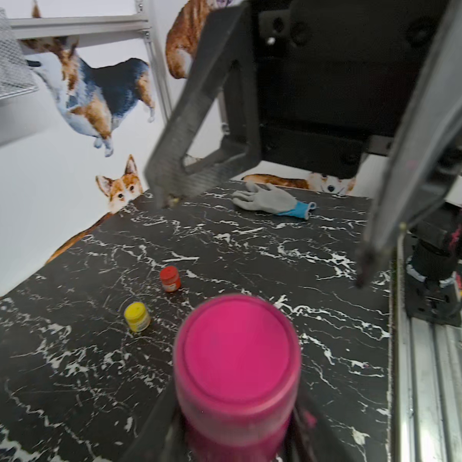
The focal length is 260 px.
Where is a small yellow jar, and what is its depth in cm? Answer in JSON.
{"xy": [136, 315], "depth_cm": 41.8}
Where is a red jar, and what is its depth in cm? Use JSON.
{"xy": [167, 275], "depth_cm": 47.9}
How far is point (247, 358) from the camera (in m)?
0.063
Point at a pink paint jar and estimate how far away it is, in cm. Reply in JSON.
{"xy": [236, 345], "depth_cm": 6.6}
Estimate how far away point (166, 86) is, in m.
0.849
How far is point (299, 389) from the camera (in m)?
0.071
